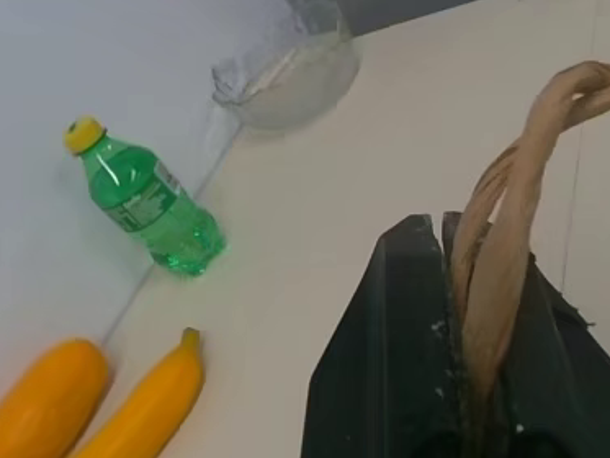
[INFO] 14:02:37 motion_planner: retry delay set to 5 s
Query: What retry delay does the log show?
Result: 5 s
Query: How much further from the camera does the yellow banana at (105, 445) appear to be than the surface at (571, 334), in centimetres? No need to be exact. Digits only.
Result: 38
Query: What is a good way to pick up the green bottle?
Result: Grip its middle gently, without crushing it.
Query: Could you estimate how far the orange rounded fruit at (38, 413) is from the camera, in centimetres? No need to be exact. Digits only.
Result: 49
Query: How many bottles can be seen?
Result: There is one bottle.
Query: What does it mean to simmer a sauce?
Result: Cook it gently, just below boiling.
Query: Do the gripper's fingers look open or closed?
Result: The fingers look almost fully closed, with a twisted cord between them.
